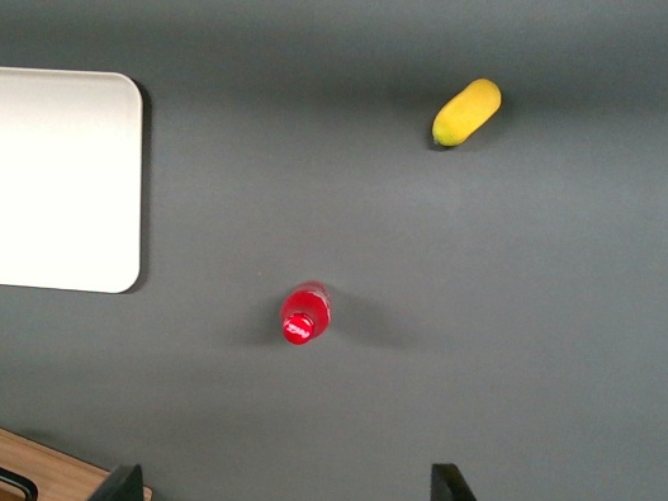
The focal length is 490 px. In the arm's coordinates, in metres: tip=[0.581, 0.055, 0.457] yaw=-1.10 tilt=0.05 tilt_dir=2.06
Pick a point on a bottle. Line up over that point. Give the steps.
Bottle: at (304, 310)
Where the gripper would land: (322, 313)
Offset right in the image ≈ -0.015 m
Offset up in the image ≈ 0.009 m
Image right, in the arm's axes = (cos(yaw), sin(yaw)) = (cos(-1.10), sin(-1.10)) = (0.454, -0.891)
Image up, in the arm's axes = (-sin(yaw), cos(yaw)) = (0.891, 0.454)
Move = offset right × image right + offset up × image up = -0.015 × (0.454, -0.891) + 0.009 × (0.891, 0.454) = (0.001, 0.017) m
New position = tip + move = (0.581, 0.055) + (0.001, 0.017) = (0.582, 0.072) m
Length of the move = √(0.001² + 0.017²) = 0.017 m
Lined up before the move (within 0.02 m)? 0.017 < 0.02, so yes
